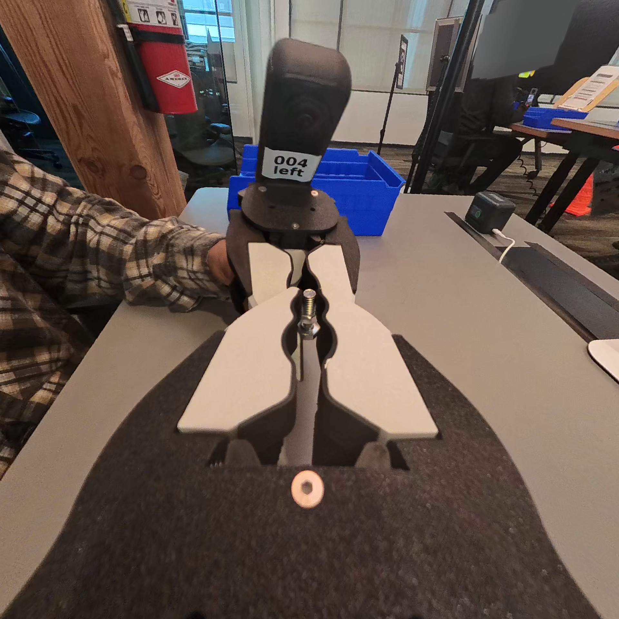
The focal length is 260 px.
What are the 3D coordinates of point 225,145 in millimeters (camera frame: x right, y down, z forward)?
(-700, -1363, 2155)

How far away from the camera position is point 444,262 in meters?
0.442

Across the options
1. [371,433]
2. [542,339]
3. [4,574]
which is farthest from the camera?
[542,339]

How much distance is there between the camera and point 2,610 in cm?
14.5

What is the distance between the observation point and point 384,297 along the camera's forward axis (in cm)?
36.4

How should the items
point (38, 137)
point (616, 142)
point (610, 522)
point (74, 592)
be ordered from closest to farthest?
point (74, 592)
point (610, 522)
point (616, 142)
point (38, 137)

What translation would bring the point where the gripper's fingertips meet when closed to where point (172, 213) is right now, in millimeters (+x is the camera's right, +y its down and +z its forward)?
(-387, -261, 592)

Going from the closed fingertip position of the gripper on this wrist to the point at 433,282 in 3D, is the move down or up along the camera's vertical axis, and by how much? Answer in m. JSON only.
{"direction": "up", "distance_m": 0.032}

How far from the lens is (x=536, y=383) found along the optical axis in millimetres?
274

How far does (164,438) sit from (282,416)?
28 millimetres

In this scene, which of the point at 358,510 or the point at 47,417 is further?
the point at 47,417

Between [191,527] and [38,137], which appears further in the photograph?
[38,137]

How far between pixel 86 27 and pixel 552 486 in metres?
0.897

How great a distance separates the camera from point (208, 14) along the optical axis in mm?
3270

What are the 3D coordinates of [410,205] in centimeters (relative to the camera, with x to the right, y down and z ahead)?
(24.1, -24.8, 62.2)

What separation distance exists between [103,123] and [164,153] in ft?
0.499

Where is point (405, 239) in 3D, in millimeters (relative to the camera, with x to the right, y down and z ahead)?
(184, -134, 496)

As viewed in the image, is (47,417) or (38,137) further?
(38,137)

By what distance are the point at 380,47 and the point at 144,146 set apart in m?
4.930

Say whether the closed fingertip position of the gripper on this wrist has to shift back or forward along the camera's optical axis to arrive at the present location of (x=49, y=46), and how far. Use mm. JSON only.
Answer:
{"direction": "forward", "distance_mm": 325}

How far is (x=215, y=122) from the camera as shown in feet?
7.448

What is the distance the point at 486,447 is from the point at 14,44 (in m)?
0.861

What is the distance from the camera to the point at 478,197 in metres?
0.532

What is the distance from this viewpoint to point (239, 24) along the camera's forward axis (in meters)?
3.359

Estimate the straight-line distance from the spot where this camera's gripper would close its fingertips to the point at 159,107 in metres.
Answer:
0.691

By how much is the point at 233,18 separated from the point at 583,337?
4.994 meters

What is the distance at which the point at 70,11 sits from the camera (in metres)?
0.442
